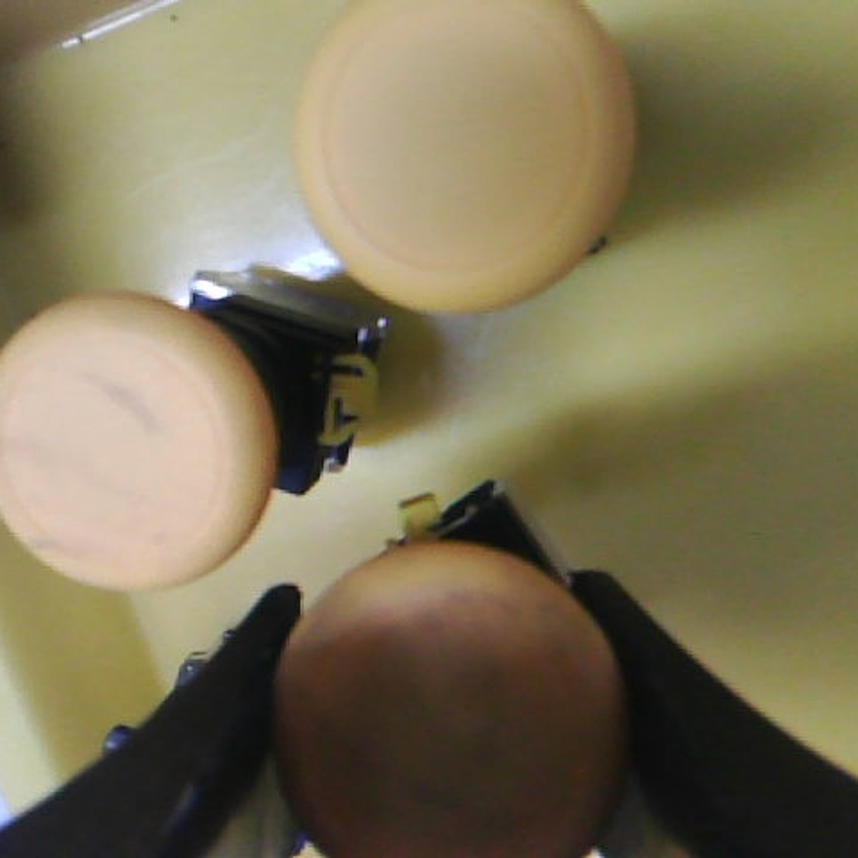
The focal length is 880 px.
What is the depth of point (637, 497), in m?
0.178
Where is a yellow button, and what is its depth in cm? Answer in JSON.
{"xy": [127, 429], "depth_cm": 10.7}
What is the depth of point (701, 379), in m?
0.172
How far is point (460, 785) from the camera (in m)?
0.083
